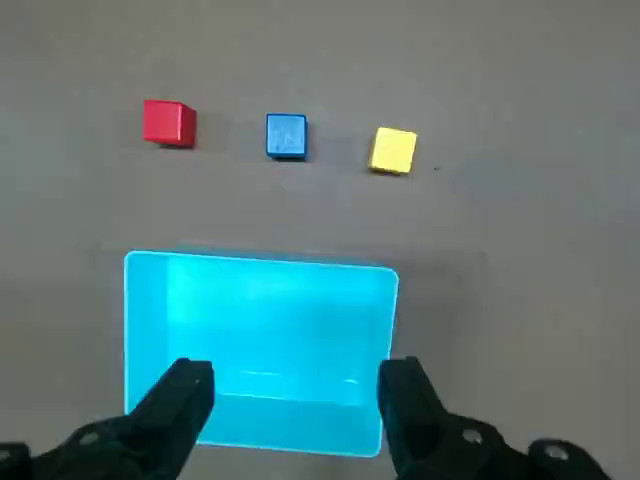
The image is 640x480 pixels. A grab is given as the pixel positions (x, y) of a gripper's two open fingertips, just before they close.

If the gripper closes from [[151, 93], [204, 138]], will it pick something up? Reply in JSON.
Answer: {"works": true}

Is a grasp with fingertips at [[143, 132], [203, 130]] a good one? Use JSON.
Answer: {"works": true}

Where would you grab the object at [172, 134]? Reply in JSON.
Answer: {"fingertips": [[163, 155], [171, 94]]}

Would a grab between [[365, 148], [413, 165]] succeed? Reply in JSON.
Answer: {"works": true}

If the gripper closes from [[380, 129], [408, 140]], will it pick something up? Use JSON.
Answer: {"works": false, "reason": "too_narrow"}

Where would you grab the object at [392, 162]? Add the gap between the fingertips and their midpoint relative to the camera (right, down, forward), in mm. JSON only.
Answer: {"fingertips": [[363, 147], [415, 157]], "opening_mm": 69, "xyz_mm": [86, -119, 501]}

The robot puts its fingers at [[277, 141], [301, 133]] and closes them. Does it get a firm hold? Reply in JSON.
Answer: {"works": false, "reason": "too_narrow"}

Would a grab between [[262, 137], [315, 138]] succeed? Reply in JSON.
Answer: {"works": true}

